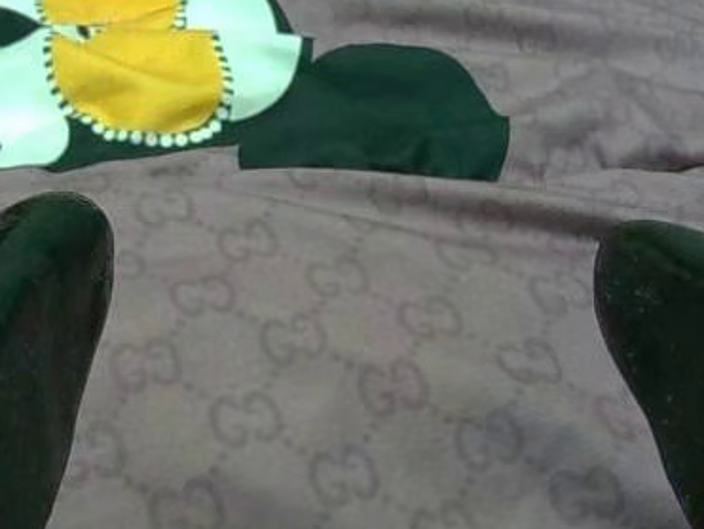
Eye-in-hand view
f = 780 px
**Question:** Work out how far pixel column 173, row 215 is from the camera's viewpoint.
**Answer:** 22.1 cm

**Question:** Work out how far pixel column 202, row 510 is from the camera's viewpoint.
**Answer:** 17.4 cm

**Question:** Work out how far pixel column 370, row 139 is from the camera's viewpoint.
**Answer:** 28.0 cm

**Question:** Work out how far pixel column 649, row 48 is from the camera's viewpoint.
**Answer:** 33.2 cm

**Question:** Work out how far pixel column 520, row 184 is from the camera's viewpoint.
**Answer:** 27.0 cm

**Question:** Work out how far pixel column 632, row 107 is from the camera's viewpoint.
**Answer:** 29.9 cm

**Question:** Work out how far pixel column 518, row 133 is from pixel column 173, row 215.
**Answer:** 13.6 cm

